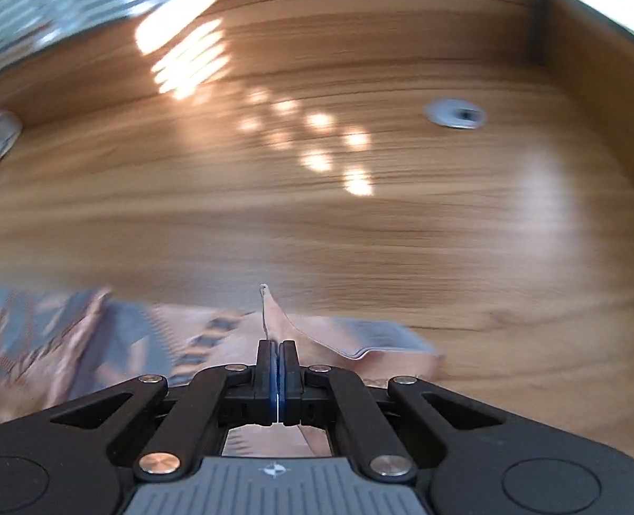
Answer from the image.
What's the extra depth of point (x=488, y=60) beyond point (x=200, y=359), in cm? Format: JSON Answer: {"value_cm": 23.5}
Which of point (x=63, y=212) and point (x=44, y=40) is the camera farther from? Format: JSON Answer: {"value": "point (x=44, y=40)"}
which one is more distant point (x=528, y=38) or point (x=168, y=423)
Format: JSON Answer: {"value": "point (x=528, y=38)"}
